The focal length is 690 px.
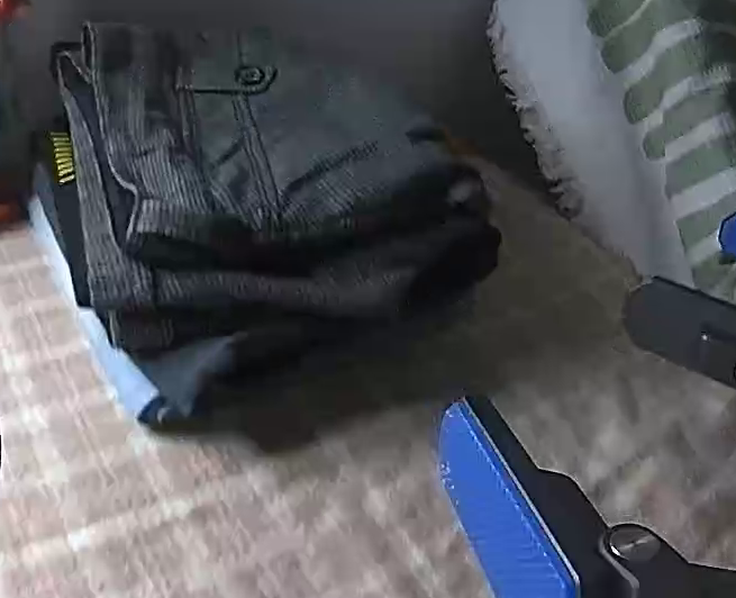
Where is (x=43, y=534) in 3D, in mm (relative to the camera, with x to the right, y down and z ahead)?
(-133, 105, 262)

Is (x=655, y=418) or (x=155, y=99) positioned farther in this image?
(x=655, y=418)

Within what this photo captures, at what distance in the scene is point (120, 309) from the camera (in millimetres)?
286

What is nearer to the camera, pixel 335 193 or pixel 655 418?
pixel 335 193

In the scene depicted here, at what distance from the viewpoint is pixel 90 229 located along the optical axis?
298 millimetres

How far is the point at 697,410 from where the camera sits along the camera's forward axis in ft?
1.451

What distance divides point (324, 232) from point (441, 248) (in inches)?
2.63

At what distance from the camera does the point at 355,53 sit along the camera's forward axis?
1.915 ft

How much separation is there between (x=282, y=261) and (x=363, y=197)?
0.049 metres

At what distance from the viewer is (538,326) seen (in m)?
0.470

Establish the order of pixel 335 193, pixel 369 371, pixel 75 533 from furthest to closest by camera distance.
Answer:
pixel 369 371 > pixel 335 193 > pixel 75 533

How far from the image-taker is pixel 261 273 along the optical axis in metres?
0.311

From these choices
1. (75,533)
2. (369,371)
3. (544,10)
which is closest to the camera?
(75,533)

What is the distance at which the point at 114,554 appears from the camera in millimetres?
267

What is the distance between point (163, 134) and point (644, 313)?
0.860ft

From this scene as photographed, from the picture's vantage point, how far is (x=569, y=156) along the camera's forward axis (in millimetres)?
586

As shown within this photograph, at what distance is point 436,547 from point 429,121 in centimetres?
21.5

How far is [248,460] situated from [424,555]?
0.097 m

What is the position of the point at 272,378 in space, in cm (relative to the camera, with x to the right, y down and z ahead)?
(-4.6, 3.9, 33.5)

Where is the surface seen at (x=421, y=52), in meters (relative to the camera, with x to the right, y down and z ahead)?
(0.057, -0.231, 0.630)

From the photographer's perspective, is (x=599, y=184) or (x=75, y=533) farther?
(x=599, y=184)

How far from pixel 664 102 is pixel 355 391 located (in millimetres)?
374

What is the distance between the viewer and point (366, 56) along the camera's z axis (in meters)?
0.594
